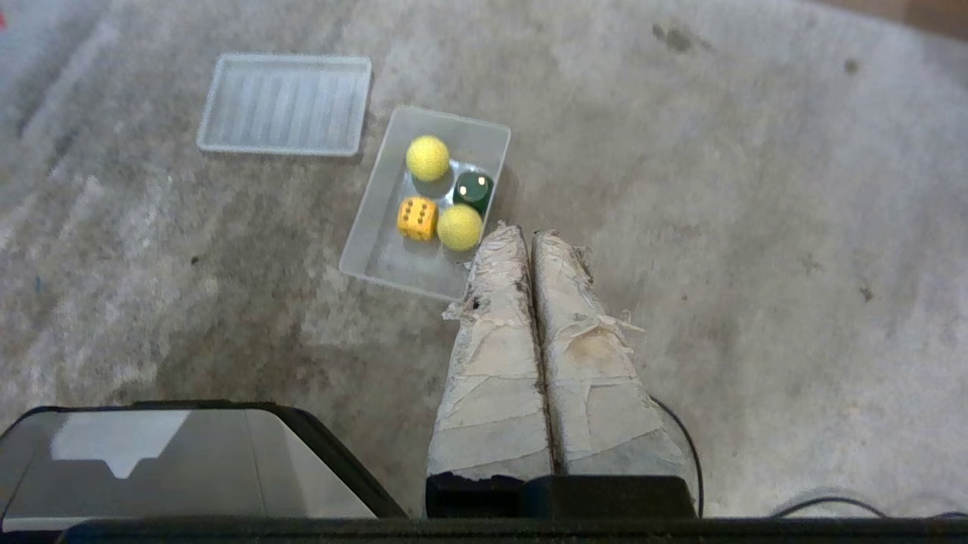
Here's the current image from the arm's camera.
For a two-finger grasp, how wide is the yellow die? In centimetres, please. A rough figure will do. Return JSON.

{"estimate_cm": 6}

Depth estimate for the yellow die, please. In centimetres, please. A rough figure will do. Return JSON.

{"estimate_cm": 70}

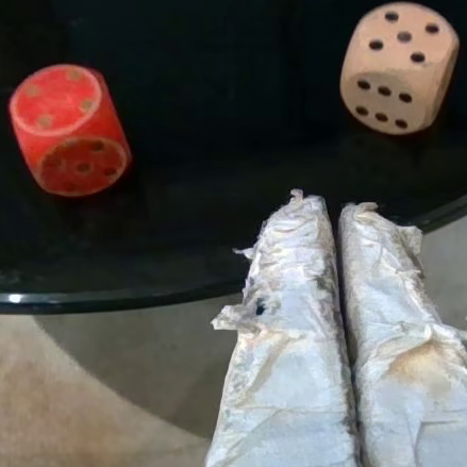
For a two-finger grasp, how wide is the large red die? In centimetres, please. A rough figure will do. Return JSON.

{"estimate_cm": 5}

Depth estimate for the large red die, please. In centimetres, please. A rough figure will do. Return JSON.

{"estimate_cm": 33}

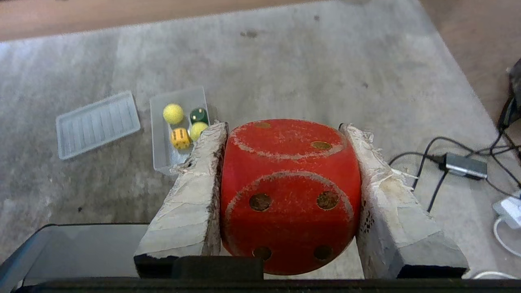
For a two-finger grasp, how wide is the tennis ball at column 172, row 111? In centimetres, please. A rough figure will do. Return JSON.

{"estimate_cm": 7}

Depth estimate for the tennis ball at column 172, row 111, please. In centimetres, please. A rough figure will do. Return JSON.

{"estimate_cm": 84}

